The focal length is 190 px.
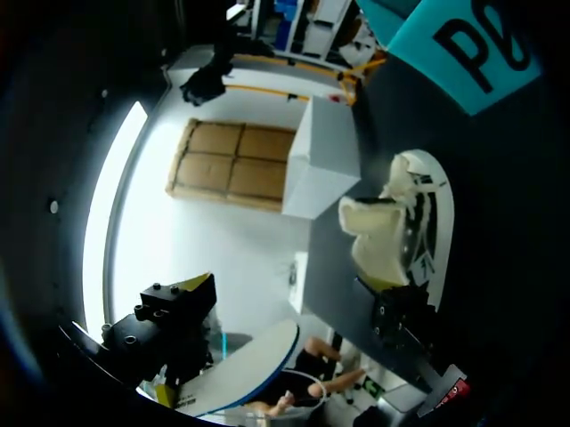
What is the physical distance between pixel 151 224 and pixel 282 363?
1.828 m

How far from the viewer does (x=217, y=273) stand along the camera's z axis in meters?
1.466

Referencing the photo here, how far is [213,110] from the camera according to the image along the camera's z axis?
1.817 meters

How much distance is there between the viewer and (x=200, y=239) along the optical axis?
1506 millimetres

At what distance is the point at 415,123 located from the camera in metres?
0.252

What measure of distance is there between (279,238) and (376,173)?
1.300 metres

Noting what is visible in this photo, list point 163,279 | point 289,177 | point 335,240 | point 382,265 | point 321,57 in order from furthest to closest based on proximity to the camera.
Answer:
point 321,57
point 163,279
point 289,177
point 335,240
point 382,265

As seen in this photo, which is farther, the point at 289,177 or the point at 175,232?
the point at 175,232

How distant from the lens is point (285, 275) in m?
1.566

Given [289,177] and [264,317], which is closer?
[289,177]

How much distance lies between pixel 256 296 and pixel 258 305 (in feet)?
0.278

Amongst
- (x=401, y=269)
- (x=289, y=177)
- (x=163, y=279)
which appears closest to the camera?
(x=401, y=269)

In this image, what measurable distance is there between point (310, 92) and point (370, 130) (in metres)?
1.955

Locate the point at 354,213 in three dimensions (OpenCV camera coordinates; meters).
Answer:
(0.087, 0.004, 0.231)

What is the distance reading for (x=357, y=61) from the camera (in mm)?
1687

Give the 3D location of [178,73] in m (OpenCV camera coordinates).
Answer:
(-1.370, -1.761, 1.641)

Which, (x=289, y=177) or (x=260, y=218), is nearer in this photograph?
(x=289, y=177)

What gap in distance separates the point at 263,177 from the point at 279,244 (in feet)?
1.915

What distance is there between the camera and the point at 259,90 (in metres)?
1.342

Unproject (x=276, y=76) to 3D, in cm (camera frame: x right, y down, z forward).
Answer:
(-10.4, -153.2, 176.8)

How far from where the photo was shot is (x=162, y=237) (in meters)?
1.452

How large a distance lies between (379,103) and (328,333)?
1.881m

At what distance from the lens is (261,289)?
1506mm
